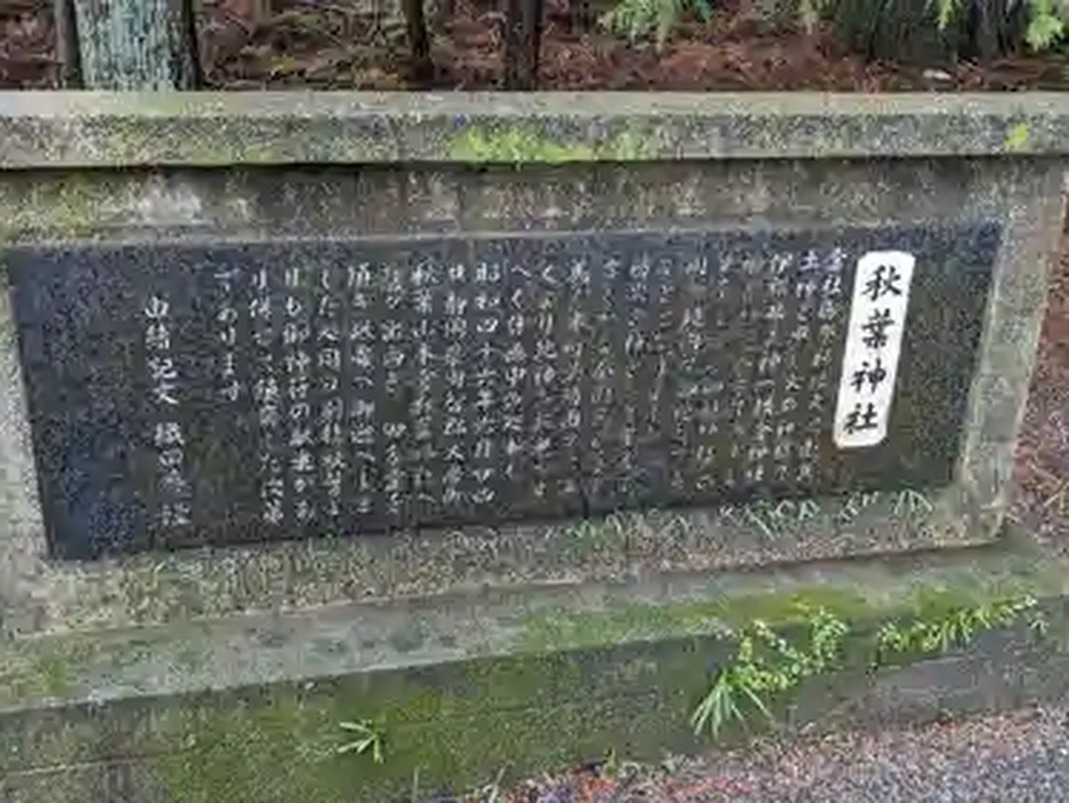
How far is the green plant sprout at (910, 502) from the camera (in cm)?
321.9
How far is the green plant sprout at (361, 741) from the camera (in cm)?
279.3
